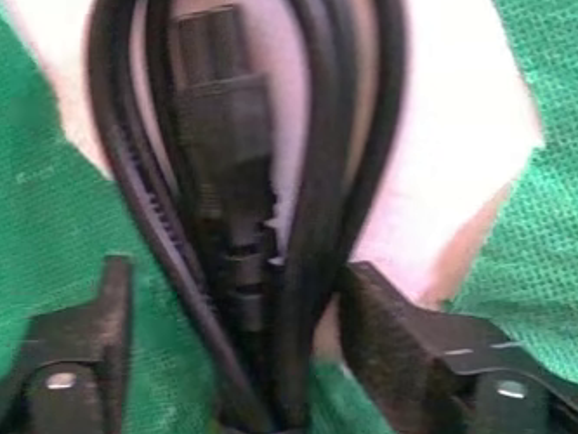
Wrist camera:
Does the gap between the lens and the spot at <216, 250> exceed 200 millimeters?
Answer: no
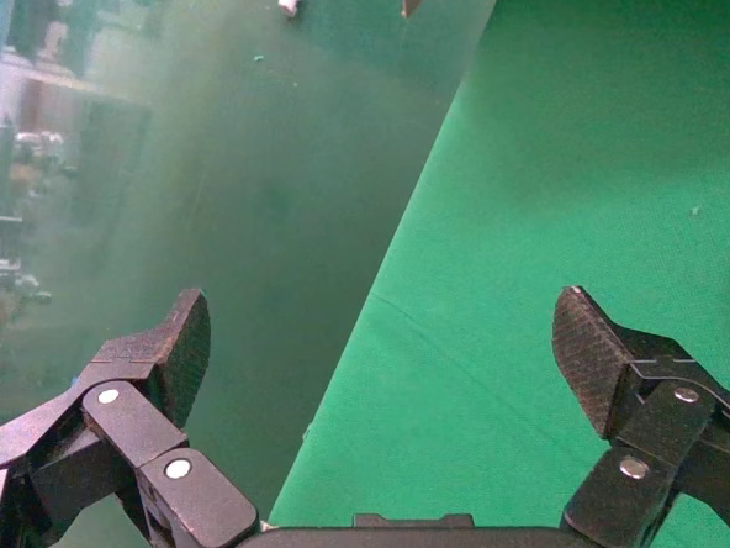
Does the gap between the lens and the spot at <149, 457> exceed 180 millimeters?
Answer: no
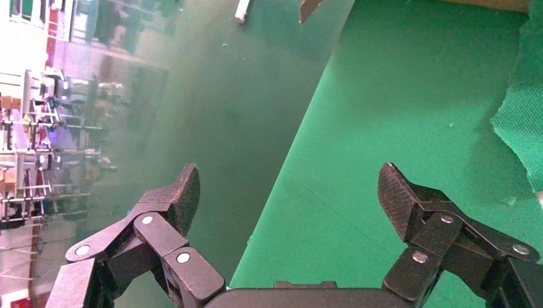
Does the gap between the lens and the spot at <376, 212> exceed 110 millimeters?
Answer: yes
